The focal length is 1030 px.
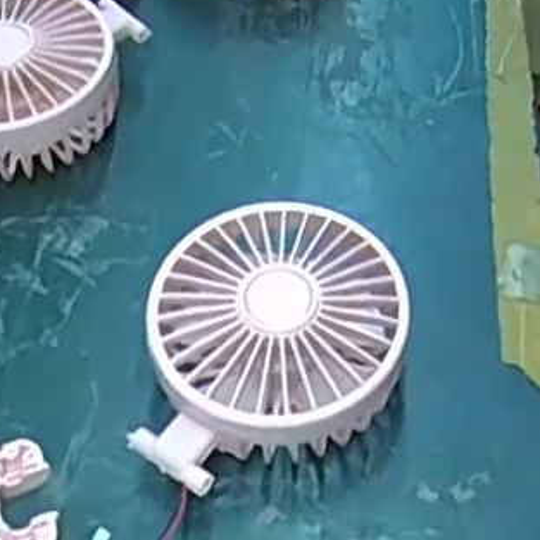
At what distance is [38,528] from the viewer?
1.116 feet

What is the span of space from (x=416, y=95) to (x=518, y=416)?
0.16m

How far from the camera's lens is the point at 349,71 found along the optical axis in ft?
1.55

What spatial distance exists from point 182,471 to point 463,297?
0.425 feet

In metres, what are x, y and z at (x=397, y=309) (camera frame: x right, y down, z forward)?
(0.043, 0.013, 0.347)

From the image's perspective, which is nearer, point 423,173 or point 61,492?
point 61,492

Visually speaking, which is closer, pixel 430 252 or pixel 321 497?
pixel 321 497

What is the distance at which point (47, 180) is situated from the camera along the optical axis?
43.7 centimetres

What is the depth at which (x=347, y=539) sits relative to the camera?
348 millimetres

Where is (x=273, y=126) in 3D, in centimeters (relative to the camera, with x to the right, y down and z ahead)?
(0.1, -6.4, 45.8)

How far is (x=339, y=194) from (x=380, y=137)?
0.04m

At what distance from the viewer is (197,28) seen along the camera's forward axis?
1.618 feet

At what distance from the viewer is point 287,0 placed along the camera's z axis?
0.50 meters

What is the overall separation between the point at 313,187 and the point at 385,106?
58 millimetres

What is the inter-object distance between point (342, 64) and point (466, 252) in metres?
0.12

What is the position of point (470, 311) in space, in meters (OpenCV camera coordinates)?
(0.077, 0.016, 0.394)

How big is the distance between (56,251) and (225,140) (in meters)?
0.09

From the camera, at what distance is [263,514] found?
0.35 metres

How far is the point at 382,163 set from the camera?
1.449 feet

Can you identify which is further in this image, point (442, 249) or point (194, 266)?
point (442, 249)

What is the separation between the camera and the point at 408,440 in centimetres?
36.6
